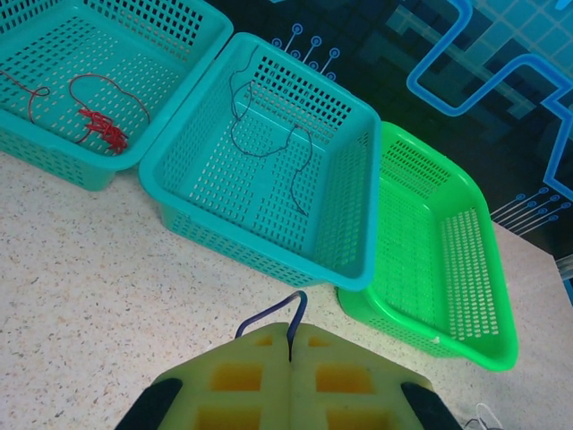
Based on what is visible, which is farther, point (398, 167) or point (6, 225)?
point (398, 167)

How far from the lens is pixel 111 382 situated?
30.7cm

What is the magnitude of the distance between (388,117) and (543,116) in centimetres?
26.8

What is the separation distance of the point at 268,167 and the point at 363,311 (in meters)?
0.251

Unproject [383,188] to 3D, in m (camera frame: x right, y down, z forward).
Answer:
(0.185, -0.049, 0.664)

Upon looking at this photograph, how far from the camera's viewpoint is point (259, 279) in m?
0.435

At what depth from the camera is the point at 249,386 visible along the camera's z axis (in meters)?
0.072

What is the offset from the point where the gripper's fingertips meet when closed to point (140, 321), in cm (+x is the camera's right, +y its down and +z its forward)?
(-14.7, 7.2, 25.2)

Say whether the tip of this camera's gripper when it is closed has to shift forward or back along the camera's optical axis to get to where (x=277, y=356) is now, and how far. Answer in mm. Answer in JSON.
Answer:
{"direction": "back", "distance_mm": 21}

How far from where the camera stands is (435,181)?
2.175 feet

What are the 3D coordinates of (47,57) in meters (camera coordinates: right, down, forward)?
(-0.313, -0.205, 0.452)

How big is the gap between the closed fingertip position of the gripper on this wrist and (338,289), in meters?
0.395

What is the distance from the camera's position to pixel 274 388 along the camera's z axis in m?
0.061

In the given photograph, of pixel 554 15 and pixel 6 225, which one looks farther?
pixel 554 15

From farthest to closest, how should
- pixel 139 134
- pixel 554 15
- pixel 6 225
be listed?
pixel 554 15, pixel 139 134, pixel 6 225

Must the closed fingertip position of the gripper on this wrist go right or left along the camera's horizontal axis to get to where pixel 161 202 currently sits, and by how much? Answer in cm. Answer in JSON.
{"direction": "left", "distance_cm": 11.1}

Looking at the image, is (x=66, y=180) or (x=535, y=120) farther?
(x=535, y=120)

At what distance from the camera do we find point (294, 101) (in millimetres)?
579

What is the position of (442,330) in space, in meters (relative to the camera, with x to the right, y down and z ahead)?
(0.240, 0.178, 0.532)

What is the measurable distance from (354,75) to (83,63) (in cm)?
42.4

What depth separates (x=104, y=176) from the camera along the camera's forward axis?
0.354 m

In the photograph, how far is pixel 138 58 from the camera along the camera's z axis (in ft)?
1.738

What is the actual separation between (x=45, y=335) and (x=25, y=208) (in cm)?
13.2

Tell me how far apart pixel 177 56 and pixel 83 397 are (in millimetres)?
482

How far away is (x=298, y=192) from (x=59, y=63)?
14.57 inches

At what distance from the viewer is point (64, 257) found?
342 millimetres

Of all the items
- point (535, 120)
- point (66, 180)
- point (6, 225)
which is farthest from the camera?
point (535, 120)
